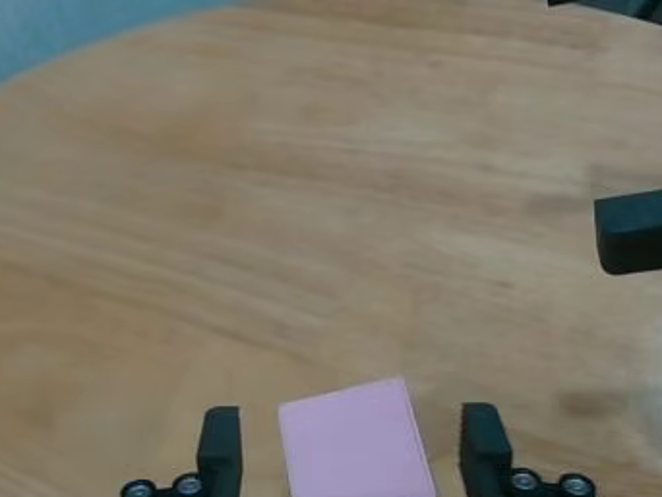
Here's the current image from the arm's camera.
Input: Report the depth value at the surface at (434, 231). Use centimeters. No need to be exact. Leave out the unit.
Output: 31
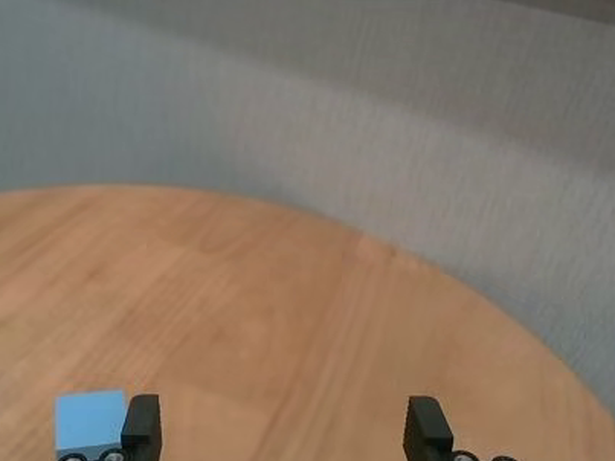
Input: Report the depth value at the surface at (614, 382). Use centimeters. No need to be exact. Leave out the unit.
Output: 48
